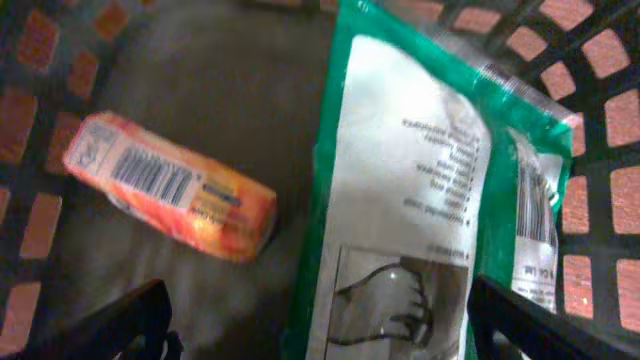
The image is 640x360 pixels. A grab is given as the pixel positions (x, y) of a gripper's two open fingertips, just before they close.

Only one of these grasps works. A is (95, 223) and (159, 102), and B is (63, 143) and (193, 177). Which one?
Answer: A

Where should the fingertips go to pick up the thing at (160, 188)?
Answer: [[158, 249], [218, 141]]

